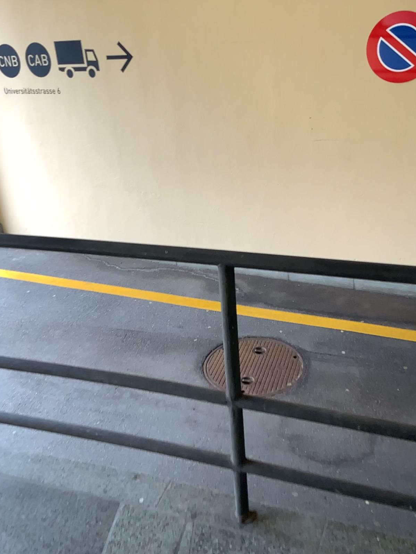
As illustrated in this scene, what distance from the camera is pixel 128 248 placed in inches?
58.4

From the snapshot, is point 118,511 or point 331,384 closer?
point 118,511

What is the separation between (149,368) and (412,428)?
2921 mm

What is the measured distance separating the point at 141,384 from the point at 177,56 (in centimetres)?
400

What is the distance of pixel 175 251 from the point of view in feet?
4.64

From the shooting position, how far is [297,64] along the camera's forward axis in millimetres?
4432

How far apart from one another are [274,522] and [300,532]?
90mm

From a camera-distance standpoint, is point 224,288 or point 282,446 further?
point 282,446

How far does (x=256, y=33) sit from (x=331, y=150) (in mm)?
1139

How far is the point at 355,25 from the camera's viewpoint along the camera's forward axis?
4.12 metres

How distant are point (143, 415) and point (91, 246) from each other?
2177 millimetres

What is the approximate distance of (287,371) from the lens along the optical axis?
397cm

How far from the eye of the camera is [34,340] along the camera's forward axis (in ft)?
15.3

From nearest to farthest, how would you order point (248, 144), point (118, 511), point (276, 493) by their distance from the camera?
point (118, 511) → point (276, 493) → point (248, 144)

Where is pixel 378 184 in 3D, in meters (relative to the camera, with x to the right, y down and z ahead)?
(1.42, -0.78, 4.57)

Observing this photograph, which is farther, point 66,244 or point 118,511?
point 118,511

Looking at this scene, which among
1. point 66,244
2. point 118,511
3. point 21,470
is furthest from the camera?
point 21,470

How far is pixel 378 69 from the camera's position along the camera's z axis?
4128mm

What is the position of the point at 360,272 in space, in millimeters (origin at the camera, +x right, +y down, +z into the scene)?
(356, -10, 1280)

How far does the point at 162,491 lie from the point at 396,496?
0.81 m

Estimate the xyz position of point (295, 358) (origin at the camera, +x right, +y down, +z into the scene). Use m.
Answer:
(0.66, 0.61, 4.14)

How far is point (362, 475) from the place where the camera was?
9.93 feet

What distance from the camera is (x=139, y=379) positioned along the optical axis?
1640 millimetres
